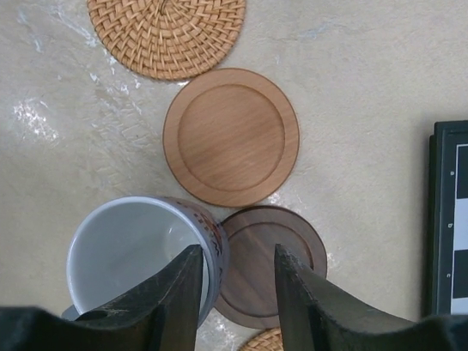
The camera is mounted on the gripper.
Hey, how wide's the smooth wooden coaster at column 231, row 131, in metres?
0.088 metres.

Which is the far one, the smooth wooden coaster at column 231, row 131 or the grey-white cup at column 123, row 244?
The smooth wooden coaster.

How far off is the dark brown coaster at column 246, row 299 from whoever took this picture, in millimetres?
240 millimetres.

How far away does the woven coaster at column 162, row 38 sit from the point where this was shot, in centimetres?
20.9 centimetres.

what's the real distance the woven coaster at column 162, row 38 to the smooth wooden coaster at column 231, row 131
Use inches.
2.8 inches.

